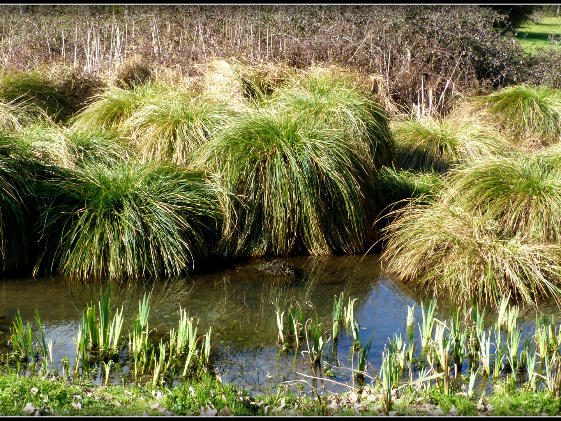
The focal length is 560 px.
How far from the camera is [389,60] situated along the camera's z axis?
11541 millimetres

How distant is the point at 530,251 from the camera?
5372 mm

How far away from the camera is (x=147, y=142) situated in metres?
7.37

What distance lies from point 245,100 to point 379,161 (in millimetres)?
2234

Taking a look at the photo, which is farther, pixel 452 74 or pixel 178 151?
pixel 452 74

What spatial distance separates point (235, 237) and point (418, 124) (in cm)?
406

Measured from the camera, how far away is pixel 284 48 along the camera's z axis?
11.5 meters

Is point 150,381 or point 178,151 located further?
point 178,151

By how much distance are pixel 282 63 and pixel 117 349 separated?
6.74 m

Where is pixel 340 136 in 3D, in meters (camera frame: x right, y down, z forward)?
(0.73, -0.90, 6.81)

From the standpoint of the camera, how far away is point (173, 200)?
6.16m

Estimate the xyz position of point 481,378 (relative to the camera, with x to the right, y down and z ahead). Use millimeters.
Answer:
(1369, 1146, 3816)

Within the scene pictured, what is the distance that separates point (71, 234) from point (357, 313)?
3.04 meters

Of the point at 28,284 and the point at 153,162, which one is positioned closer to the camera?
the point at 28,284

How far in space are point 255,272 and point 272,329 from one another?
4.76ft

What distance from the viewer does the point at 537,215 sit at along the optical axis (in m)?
6.09

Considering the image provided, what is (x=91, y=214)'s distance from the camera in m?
5.85

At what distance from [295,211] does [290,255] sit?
0.58 meters

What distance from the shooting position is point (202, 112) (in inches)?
301

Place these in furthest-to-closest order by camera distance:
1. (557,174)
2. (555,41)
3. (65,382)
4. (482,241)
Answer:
(555,41) → (557,174) → (482,241) → (65,382)

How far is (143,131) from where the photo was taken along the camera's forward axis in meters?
7.54

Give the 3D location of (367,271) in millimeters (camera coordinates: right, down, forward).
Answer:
(977, 676, 6278)

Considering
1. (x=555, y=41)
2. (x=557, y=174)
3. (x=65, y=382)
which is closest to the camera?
(x=65, y=382)
